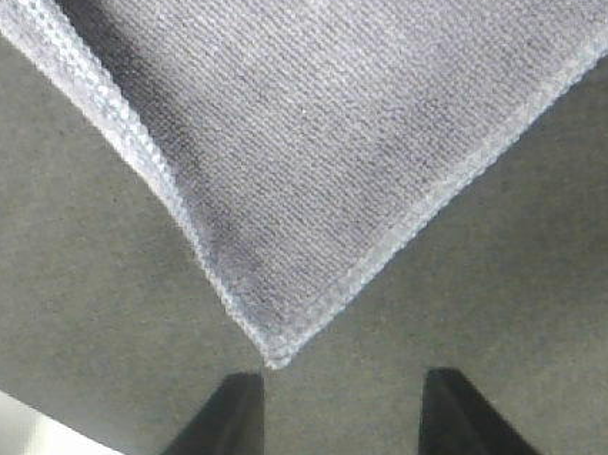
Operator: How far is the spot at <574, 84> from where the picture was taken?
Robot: 15.3 cm
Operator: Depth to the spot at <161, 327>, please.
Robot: 18.9 cm
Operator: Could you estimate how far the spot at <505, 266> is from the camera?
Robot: 17.5 cm
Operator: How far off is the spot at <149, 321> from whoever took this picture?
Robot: 18.8 cm
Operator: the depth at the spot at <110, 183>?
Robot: 16.9 cm
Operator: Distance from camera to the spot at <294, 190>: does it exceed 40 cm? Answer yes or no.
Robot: no
